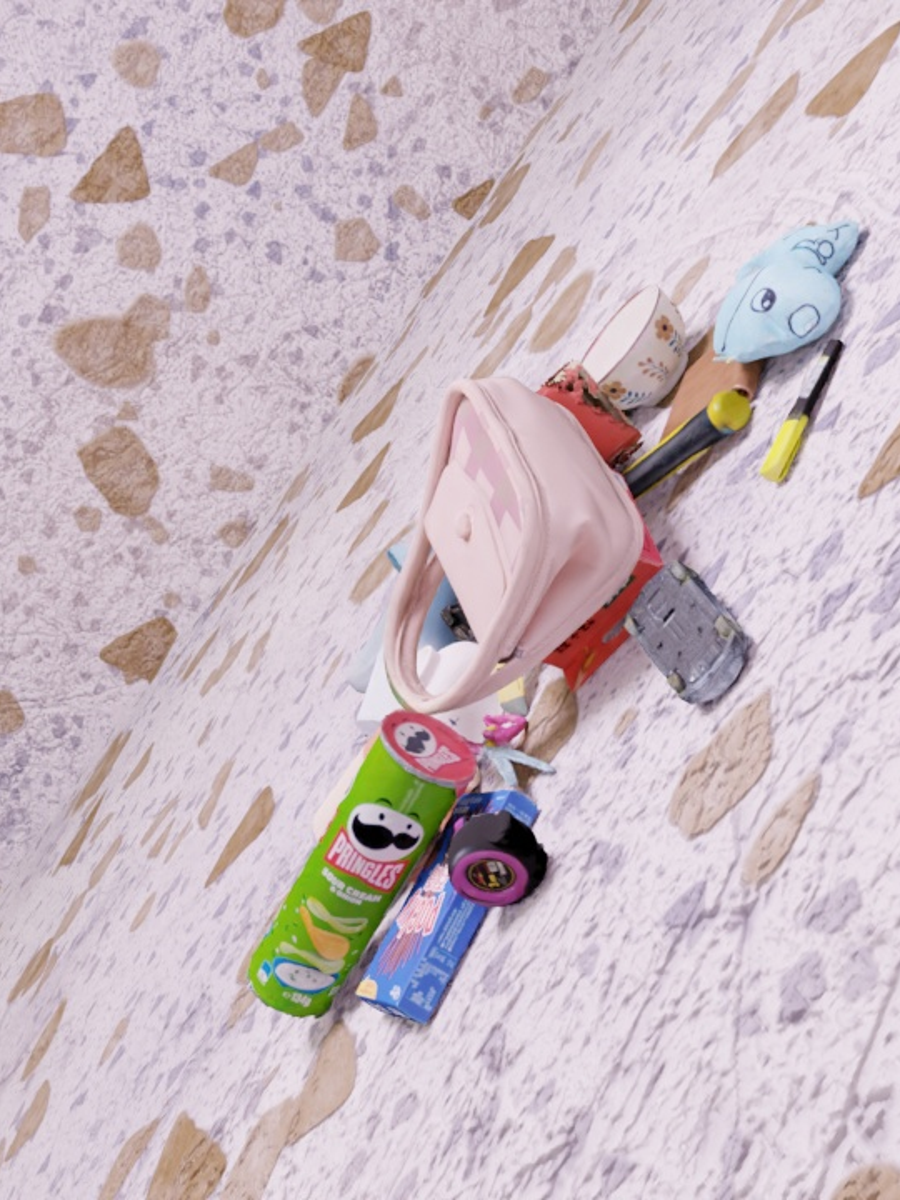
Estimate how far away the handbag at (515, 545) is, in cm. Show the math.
Edge pixels: (481, 378), (481, 701)
Real size parallel to the image plane ≈ 22.5 cm
Size in the image = 701 - 378 = 323 px
Focal length ≈ 1530 px
Distance from the camera = focal length · real size / size in the image = 1530 · 22.5 / 323 = 106.6 cm
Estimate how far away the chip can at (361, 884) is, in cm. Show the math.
Edge pixels: (444, 723), (277, 1012)
Real size parallel to the image plane ≈ 23.0 cm
Size in the image = √((444 - 277)² + (1012 - 723)²) = 334 px
Distance from the camera = focal length · real size / size in the image = 1530 · 23.0 / 334 = 105.4 cm
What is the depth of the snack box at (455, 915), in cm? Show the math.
Edge pixels: (518, 790), (393, 1015)
Real size parallel to the image plane ≈ 16.9 cm
Size in the image = √((518 - 393)² + (1015 - 790)²) = 257 px
Distance from the camera = focal length · real size / size in the image = 1530 · 16.9 / 257 = 100.6 cm
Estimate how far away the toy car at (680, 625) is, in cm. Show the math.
Edge pixels: (642, 588), (732, 687)
Real size parallel to the image plane ≈ 8.0 cm
Size in the image = √((732 - 642)² + (687 - 588)²) = 134 px
Distance from the camera = focal length · real size / size in the image = 1530 · 8.0 / 134 = 91.3 cm
